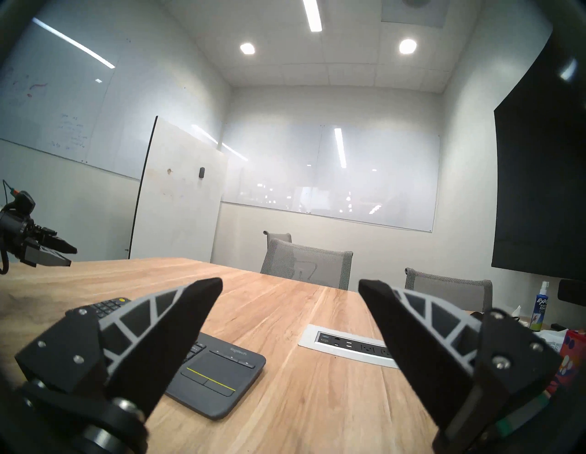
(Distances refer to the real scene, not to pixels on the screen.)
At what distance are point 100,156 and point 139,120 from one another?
22.32 inches

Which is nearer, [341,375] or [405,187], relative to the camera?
[341,375]

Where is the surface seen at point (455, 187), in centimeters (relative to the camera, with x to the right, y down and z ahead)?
(161.4, -33.3, 199.7)

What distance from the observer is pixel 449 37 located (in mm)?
1769

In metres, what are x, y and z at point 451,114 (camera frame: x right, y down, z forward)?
(1.813, -1.199, 2.202)

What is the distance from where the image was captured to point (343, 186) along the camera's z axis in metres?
2.814

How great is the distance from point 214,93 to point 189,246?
2214 mm

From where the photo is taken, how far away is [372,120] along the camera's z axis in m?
2.805

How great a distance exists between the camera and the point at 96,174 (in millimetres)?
1704

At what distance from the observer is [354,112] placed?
2.886 metres

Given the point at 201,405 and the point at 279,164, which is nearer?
the point at 201,405

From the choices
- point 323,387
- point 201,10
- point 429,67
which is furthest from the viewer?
point 429,67

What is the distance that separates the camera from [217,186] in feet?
9.626

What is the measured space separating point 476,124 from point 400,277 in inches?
69.28

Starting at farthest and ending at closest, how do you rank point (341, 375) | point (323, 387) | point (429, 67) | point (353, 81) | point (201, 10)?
point (353, 81)
point (429, 67)
point (201, 10)
point (341, 375)
point (323, 387)

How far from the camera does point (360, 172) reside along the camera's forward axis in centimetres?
277.0

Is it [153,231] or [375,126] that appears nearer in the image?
[153,231]

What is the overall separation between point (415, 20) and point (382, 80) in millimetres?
1013

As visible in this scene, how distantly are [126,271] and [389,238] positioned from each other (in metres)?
2.589

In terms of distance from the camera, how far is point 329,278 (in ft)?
3.601

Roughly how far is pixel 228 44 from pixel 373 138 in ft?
7.296

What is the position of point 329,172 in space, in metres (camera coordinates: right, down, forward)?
(0.514, -0.647, 2.888)

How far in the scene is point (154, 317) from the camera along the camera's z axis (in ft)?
0.233
